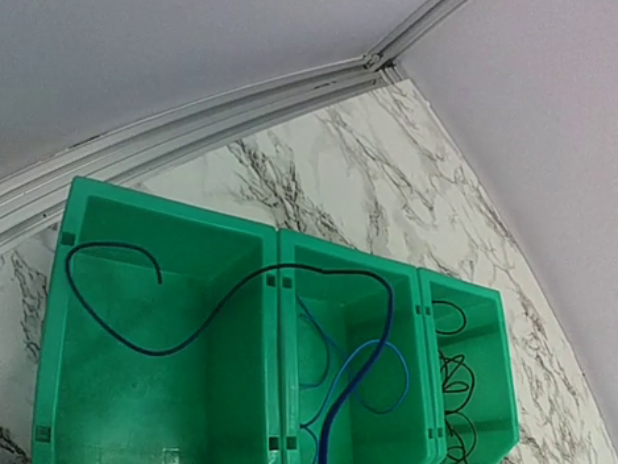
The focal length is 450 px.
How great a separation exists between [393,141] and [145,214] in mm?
369

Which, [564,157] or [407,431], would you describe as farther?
[564,157]

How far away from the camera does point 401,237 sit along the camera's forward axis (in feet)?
1.513

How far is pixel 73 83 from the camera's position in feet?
0.859

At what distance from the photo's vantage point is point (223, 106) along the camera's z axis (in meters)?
0.420

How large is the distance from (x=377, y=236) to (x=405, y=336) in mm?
149

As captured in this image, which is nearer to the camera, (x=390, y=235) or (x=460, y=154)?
(x=390, y=235)

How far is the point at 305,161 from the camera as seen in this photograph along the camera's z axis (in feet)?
1.382

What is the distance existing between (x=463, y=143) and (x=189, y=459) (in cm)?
58.4

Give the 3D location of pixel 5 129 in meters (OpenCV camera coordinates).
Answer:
(-0.202, -0.071, 0.246)

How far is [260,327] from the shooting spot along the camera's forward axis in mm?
234

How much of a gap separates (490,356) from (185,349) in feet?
0.877

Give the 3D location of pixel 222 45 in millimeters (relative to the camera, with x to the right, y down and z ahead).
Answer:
(-75, -162, 359)

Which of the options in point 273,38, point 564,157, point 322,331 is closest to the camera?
point 322,331

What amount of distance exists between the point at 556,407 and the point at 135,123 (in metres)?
0.644

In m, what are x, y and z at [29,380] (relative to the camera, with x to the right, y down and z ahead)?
(-0.166, 0.084, 0.217)

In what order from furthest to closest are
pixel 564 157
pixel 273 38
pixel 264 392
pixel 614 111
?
1. pixel 564 157
2. pixel 614 111
3. pixel 273 38
4. pixel 264 392

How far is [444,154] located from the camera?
59.3cm

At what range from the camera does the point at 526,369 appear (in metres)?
0.521

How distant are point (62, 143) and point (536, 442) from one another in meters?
0.622

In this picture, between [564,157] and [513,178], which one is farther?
[513,178]

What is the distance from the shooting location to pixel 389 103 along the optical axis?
0.557 metres

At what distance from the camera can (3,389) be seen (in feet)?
0.669
